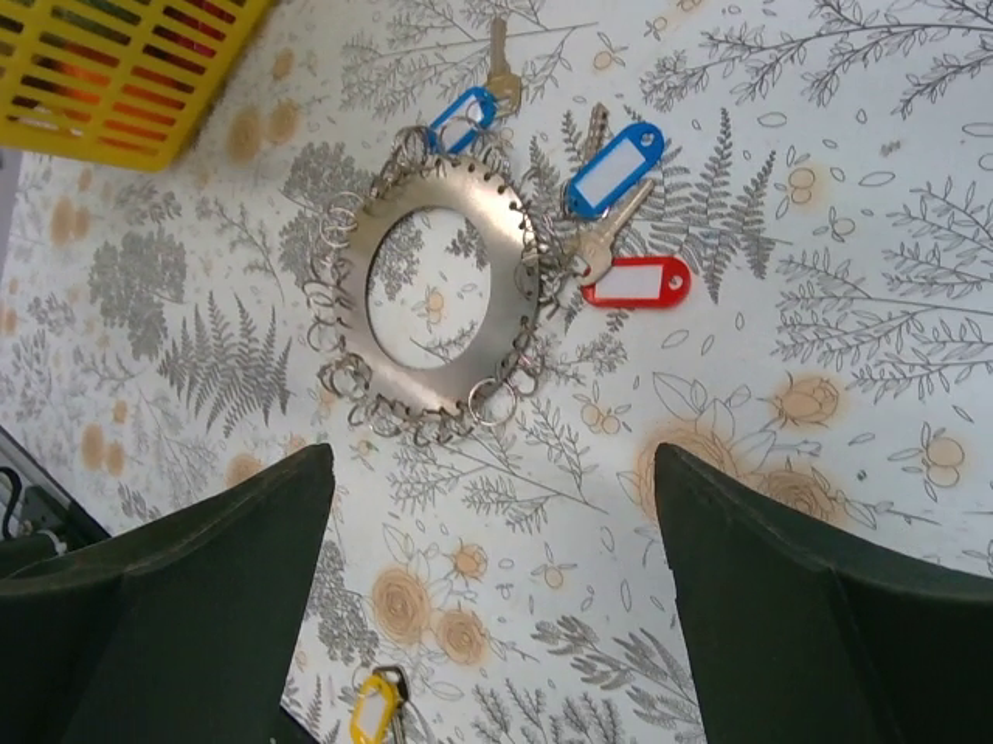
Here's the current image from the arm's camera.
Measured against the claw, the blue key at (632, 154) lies right.
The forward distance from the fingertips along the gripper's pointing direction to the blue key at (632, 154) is 16cm.
